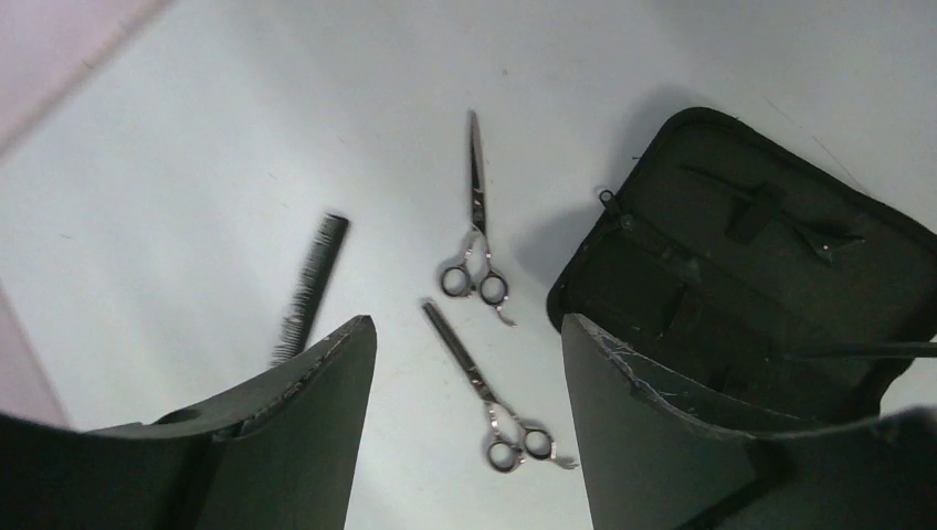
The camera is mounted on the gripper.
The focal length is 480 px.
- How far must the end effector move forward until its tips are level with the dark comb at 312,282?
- 165 mm
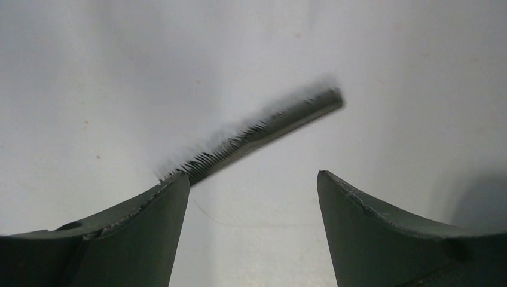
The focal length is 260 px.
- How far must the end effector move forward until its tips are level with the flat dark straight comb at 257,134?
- 68 mm
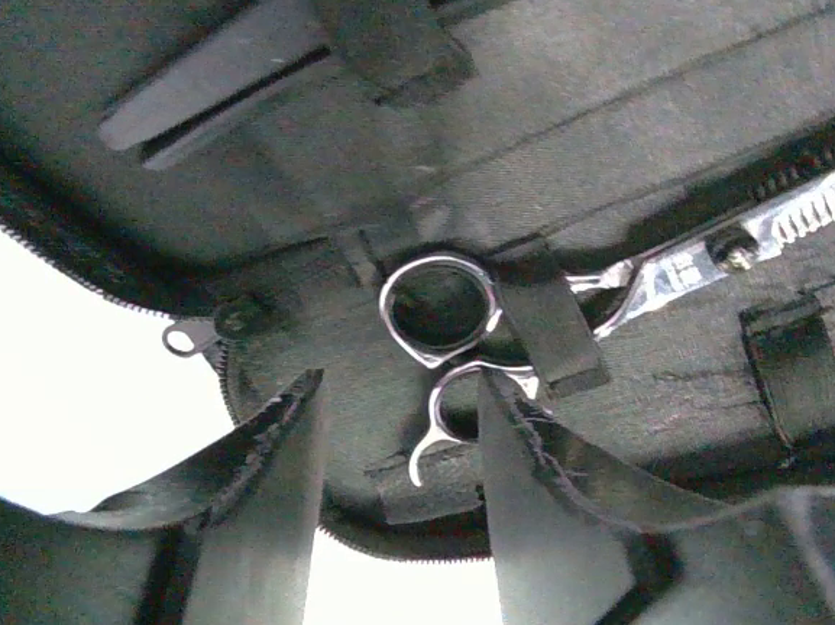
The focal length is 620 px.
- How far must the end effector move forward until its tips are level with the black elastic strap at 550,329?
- 6 mm
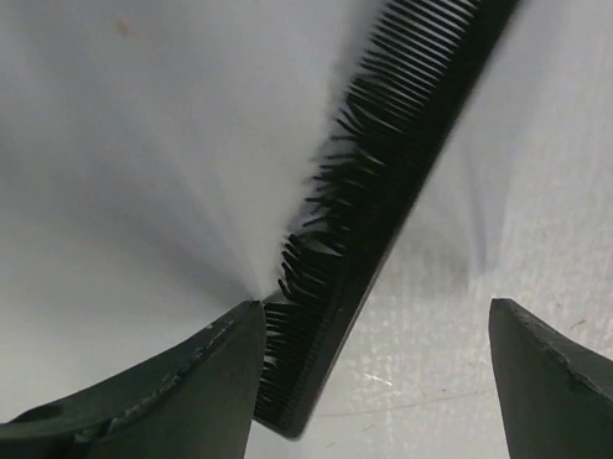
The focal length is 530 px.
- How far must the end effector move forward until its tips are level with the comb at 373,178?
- 13 mm
